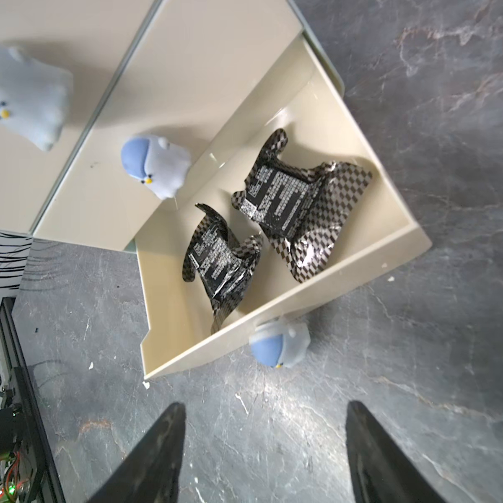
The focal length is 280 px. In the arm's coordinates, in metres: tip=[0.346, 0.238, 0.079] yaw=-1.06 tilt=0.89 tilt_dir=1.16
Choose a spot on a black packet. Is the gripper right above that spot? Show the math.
Black packet: at (222, 259)
Going straight down, the gripper lands at: (347, 375)
Error right in the image ≈ -0.076 m
Error up in the image ≈ 0.063 m
Image right, in the arm's axes = (cos(yaw), sin(yaw)) = (cos(-1.06), sin(-1.06)) = (0.489, -0.872)
Image up, in the arm's axes = (-sin(yaw), cos(yaw)) = (0.872, 0.489)
Move = error right * image right + error up * image up = -0.076 * (0.489, -0.872) + 0.063 * (0.872, 0.489) = (0.018, 0.097) m
New position = tip + move = (0.346, 0.238) + (0.018, 0.097) = (0.364, 0.335) m
Length of the move = sqrt(0.018^2 + 0.097^2) = 0.099 m
Lined up (within 0.02 m)? 0.099 >= 0.02, so no
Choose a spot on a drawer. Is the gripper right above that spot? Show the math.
Drawer: at (294, 102)
Going straight down, the gripper lands at: (347, 375)
Error right in the image ≈ -0.026 m
Error up in the image ≈ 0.162 m
Image right, in the arm's axes = (cos(yaw), sin(yaw)) = (cos(-1.06), sin(-1.06)) = (0.489, -0.872)
Image up, in the arm's axes = (-sin(yaw), cos(yaw)) = (0.872, 0.489)
Move = error right * image right + error up * image up = -0.026 * (0.489, -0.872) + 0.162 * (0.872, 0.489) = (0.129, 0.102) m
New position = tip + move = (0.346, 0.238) + (0.129, 0.102) = (0.475, 0.340) m
Length of the move = sqrt(0.129^2 + 0.102^2) = 0.164 m
Lined up (within 0.02 m)? 0.164 >= 0.02, so no
